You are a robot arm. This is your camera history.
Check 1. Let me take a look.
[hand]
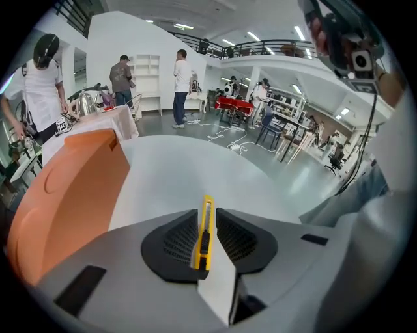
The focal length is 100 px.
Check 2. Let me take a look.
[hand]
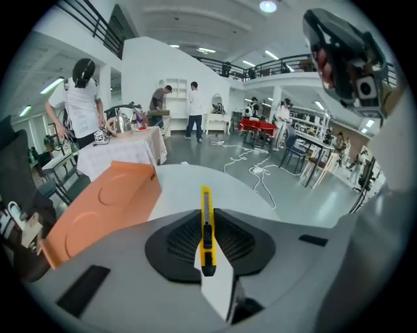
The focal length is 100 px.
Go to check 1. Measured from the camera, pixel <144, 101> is 2.33 metres away.
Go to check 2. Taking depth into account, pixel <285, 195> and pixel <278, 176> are 0.43 metres apart.
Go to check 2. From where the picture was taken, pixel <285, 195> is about 1.04 metres away.
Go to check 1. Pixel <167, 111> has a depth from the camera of 2.99 metres.
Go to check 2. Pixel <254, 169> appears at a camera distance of 1.56 metres.
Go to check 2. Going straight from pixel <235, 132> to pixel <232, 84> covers 3.07 metres.
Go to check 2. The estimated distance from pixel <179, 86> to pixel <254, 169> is 3.32 metres.
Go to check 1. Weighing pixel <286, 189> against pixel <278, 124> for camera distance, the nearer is pixel <286, 189>.
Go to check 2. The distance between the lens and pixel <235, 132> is 3.85 metres.
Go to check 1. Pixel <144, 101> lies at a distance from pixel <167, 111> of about 0.84 metres.
